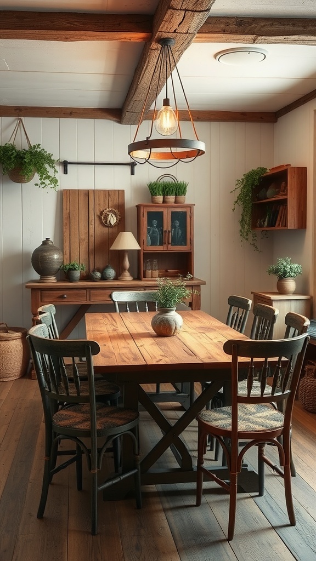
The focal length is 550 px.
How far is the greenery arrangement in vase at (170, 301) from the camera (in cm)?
331.6
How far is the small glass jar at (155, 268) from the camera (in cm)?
577.0
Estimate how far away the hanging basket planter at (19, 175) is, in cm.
551.2
